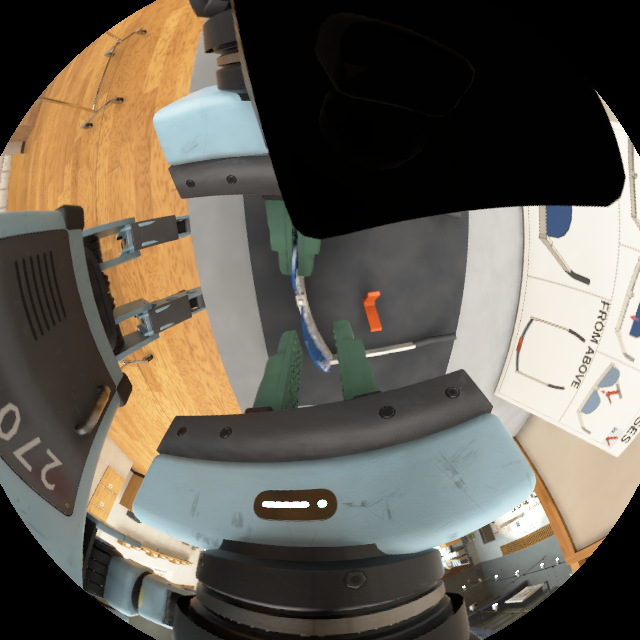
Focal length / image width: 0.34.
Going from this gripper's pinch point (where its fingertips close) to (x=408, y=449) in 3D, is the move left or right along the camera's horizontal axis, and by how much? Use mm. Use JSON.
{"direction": "right", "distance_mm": 23}

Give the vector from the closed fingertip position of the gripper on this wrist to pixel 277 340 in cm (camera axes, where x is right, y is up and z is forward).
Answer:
(-4.2, -0.9, 6.8)

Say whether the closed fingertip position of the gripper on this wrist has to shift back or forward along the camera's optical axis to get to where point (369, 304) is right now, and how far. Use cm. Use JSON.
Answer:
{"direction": "forward", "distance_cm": 4.6}

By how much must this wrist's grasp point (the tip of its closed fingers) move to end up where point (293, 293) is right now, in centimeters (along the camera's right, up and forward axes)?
(-2.3, 3.7, 4.8)

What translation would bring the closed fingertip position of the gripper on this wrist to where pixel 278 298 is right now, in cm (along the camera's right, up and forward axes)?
(-3.8, 3.3, 4.9)

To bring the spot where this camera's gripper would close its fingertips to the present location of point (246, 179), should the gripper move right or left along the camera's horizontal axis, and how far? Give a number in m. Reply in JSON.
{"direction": "left", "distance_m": 0.028}

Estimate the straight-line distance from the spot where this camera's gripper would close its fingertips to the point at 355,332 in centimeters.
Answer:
7.6

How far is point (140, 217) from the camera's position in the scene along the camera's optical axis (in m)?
0.878

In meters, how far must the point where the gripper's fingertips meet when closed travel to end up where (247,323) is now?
0.097

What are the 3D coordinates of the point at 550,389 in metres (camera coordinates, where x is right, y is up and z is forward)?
(0.338, -0.102, 0.174)

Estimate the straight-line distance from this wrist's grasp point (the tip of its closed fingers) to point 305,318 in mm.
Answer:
39

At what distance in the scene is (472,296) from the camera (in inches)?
8.14

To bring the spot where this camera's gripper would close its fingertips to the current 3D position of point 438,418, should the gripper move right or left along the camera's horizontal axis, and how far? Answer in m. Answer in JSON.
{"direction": "right", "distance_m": 0.033}

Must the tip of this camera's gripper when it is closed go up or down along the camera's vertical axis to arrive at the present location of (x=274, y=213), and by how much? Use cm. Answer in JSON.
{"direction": "up", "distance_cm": 7.0}

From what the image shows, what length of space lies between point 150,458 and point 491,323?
391.6cm

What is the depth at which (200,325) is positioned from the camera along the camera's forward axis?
46.40 inches

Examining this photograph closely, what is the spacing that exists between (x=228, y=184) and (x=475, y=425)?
120 millimetres

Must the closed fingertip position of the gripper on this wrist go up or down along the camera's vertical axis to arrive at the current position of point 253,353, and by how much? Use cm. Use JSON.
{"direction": "down", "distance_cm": 2.5}

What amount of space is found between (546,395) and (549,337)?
0.316ft

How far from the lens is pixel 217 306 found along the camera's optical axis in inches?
8.12
